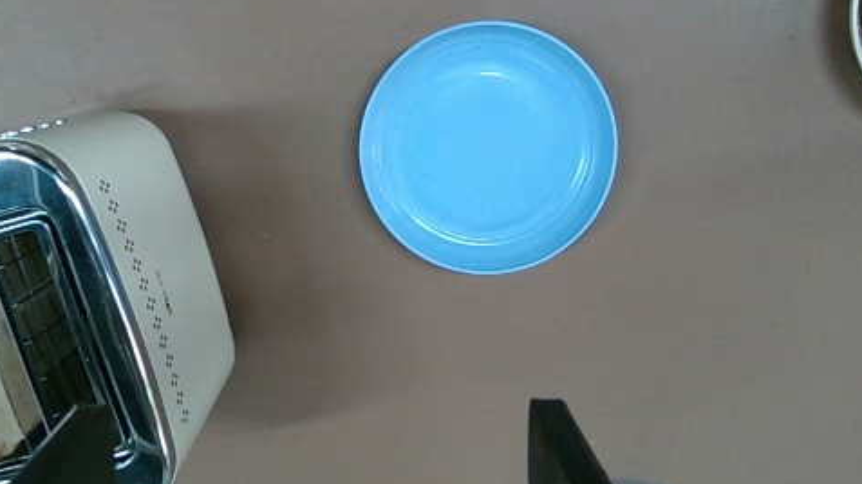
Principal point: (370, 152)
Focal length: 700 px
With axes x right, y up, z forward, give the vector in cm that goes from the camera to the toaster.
-17.5, -3.8, 40.0
